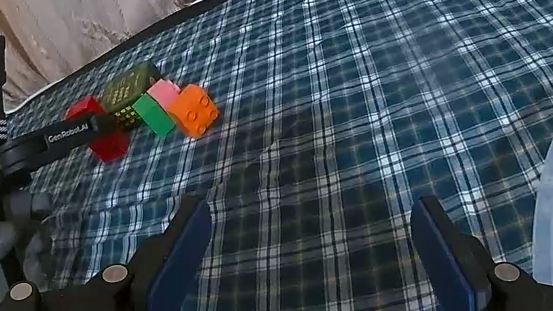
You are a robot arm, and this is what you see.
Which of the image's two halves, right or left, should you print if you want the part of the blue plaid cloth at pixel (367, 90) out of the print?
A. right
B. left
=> B
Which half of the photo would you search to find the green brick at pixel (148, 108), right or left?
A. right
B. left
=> B
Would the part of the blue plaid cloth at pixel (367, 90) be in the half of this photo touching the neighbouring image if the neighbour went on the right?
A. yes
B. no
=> A
